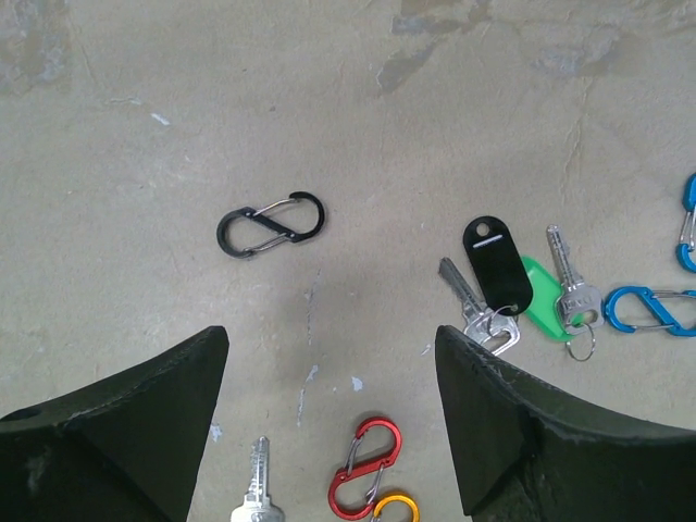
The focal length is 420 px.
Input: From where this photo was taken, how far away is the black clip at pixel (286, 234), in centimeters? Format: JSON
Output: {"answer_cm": 19.6}
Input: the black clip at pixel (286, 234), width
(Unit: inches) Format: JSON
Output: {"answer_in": 0.8}
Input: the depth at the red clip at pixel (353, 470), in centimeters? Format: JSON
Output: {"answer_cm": 19.9}
